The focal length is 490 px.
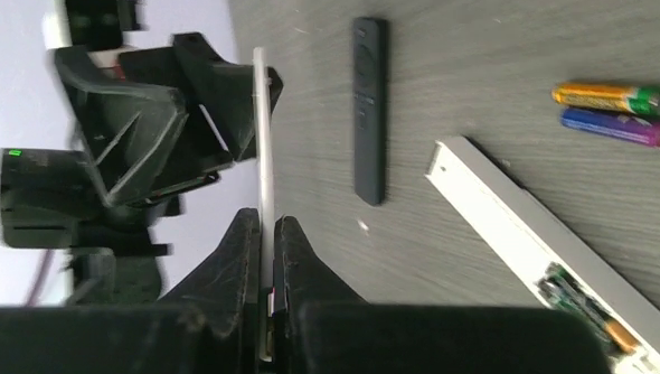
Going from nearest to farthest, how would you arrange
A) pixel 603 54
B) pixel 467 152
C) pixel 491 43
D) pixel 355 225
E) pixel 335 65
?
pixel 603 54 → pixel 491 43 → pixel 467 152 → pixel 335 65 → pixel 355 225

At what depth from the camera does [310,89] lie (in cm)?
50.2

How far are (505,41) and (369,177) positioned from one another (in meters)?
0.171

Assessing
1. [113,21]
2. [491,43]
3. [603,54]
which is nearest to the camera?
[603,54]

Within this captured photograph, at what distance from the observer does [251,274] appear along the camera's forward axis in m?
0.093

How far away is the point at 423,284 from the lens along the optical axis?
39.2 centimetres

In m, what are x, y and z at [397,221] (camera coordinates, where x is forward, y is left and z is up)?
(0.405, -0.054, -0.028)

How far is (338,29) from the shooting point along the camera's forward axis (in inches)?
16.62

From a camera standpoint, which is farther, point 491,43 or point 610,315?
point 491,43

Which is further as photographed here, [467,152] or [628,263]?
[467,152]

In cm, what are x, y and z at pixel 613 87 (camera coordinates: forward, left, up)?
(21.1, -11.7, 4.1)

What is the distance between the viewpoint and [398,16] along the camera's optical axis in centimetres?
34.0

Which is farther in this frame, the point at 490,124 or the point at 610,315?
the point at 490,124

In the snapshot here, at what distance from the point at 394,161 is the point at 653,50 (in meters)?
0.206

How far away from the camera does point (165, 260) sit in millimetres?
785

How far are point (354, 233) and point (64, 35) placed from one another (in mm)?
309

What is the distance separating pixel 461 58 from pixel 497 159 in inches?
2.51

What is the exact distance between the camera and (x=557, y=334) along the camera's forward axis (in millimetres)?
35

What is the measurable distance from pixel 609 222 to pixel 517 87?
0.080 metres

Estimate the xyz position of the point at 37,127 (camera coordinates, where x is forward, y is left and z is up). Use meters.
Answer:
(0.669, 0.433, 0.088)

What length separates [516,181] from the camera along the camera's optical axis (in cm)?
28.0

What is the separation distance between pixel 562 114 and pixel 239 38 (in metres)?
0.538

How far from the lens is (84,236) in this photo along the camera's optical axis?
0.354 metres
